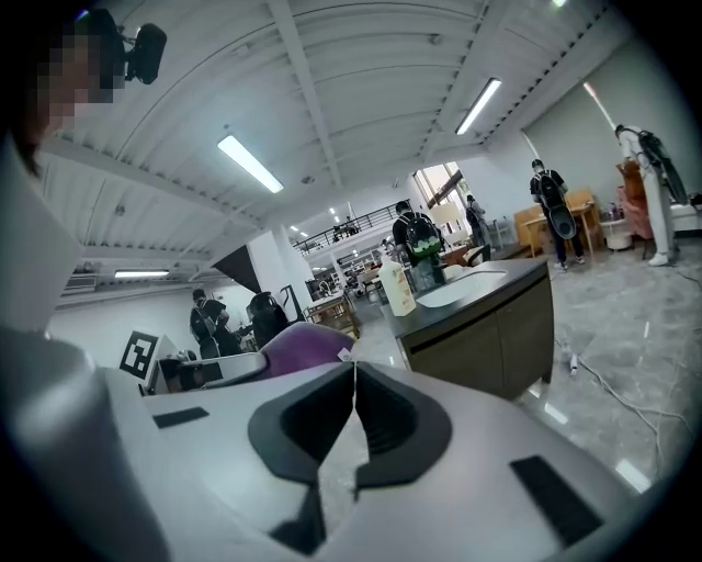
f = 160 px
<question>Say how much deeper point (251,223) sits than point (310,131).</question>
<answer>1.36 meters</answer>
<question>I'd like to know which is nearer the camera: point (422,370) or point (271,225).</question>
<answer>point (422,370)</answer>
<question>What's the z-distance of point (240,372) from the camera?</question>
<answer>0.16 meters</answer>
